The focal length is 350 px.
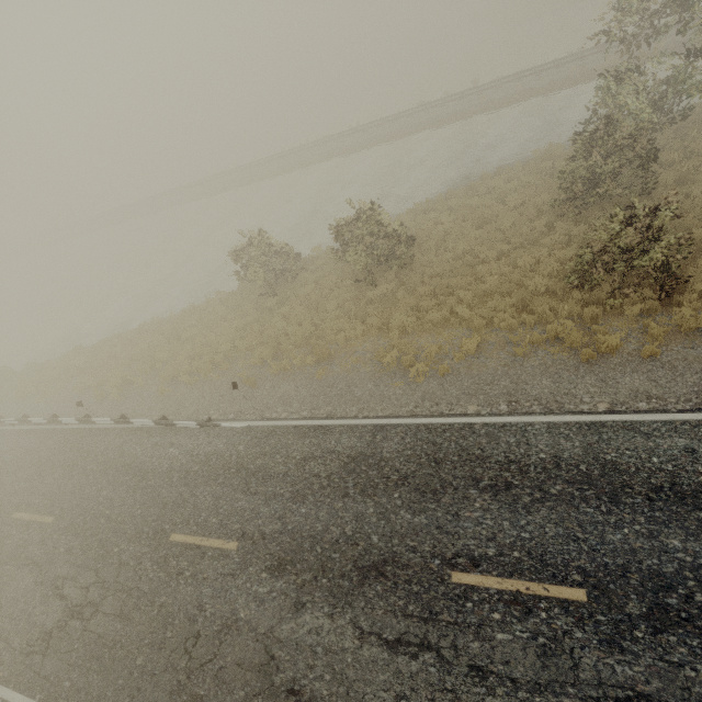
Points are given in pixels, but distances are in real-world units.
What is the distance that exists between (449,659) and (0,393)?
2623 centimetres

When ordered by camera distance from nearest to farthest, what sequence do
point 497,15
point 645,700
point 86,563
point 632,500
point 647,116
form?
1. point 645,700
2. point 632,500
3. point 86,563
4. point 647,116
5. point 497,15

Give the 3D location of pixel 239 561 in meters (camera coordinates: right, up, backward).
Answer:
(-2.67, -5.04, -8.43)

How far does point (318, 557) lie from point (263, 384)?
22.0 ft

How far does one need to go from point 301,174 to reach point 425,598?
34.2 m

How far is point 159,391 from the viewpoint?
1445 centimetres

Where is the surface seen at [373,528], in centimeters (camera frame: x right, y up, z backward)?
(51, -401, -794)

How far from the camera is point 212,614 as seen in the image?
781 cm

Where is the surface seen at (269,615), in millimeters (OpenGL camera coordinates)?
(-1726, -5595, -7414)

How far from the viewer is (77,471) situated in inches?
502

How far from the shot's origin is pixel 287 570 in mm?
7906

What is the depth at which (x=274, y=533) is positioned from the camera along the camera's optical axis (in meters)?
8.62

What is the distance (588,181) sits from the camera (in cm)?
1288

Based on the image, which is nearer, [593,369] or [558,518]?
[558,518]

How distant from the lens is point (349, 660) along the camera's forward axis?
647 cm

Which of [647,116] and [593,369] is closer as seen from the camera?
[593,369]

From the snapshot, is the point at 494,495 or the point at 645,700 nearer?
the point at 645,700

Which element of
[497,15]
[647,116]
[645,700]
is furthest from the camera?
[497,15]

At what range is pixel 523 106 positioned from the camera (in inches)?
999
